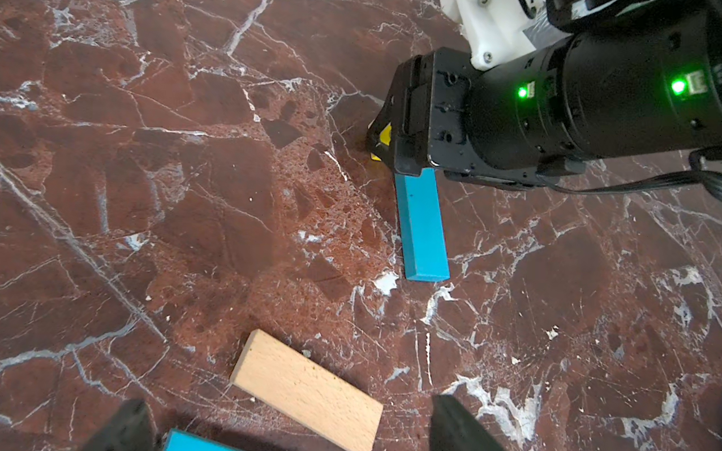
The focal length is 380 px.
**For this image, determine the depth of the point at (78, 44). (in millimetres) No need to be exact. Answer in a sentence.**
From the lens, the point at (78, 44) is about 219 mm away.

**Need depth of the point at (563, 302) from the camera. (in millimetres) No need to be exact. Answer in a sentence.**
Relative to the camera, the point at (563, 302) sits at a depth of 375 mm.

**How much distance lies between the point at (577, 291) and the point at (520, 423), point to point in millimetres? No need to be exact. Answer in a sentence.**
distance from the point at (577, 291) to the point at (520, 423) is roughly 135 mm

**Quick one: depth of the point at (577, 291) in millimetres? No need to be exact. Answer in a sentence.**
The picture puts the point at (577, 291) at a depth of 388 mm.

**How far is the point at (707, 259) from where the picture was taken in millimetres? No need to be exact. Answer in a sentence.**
In camera coordinates, the point at (707, 259) has a depth of 513 mm.

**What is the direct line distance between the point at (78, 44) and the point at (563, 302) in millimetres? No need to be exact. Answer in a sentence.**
The estimated distance from the point at (563, 302) to the point at (78, 44) is 429 mm.

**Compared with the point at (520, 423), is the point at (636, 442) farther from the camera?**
Yes

